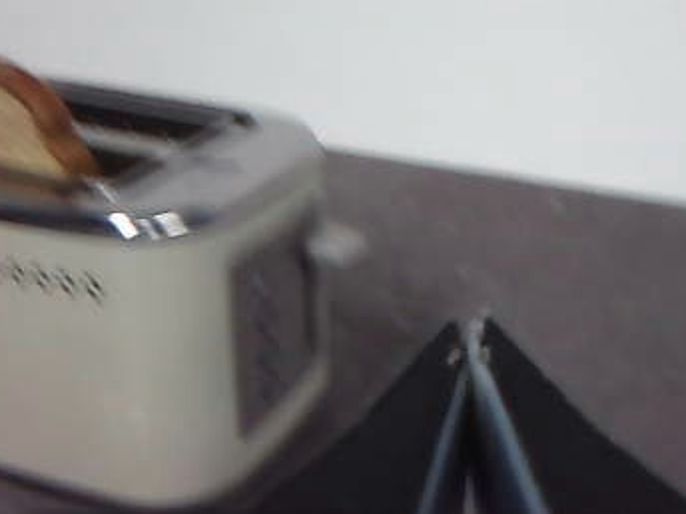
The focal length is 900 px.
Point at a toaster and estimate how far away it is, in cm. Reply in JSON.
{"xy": [66, 295], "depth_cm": 39.8}
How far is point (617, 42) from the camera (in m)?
0.77
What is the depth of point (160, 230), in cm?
38.3
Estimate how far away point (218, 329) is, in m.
0.41
